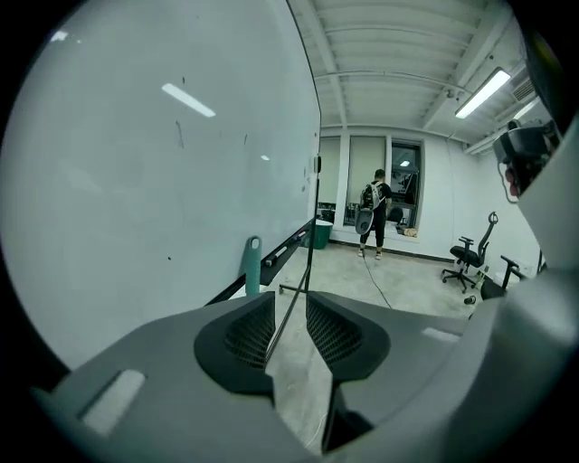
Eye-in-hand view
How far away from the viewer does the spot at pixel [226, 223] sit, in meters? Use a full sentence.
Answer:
Measured from the camera, the spot at pixel [226, 223] is 0.17 meters away.
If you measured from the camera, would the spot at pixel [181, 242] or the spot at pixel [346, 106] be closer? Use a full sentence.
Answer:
From the camera's viewpoint, the closer of the spot at pixel [181, 242] and the spot at pixel [346, 106] is the spot at pixel [181, 242].
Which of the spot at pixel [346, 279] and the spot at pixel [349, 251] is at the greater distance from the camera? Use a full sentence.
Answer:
Of the spot at pixel [346, 279] and the spot at pixel [349, 251], the more remote from the camera is the spot at pixel [349, 251].
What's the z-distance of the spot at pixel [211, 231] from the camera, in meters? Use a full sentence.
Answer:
From the viewpoint of this photo, the spot at pixel [211, 231] is 0.15 meters away.
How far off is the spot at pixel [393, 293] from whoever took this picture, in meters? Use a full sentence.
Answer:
The spot at pixel [393, 293] appears at a camera distance of 1.34 meters.
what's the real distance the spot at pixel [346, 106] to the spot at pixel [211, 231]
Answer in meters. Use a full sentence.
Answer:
Between the spot at pixel [346, 106] and the spot at pixel [211, 231], the distance is 3.19 meters.
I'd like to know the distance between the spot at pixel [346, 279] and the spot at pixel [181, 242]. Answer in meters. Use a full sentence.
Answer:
Taking depth into account, the spot at pixel [346, 279] and the spot at pixel [181, 242] are 1.89 meters apart.
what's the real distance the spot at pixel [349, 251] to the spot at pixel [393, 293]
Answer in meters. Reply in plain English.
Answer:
Straight-line distance, the spot at pixel [349, 251] to the spot at pixel [393, 293]: 1.37 meters.
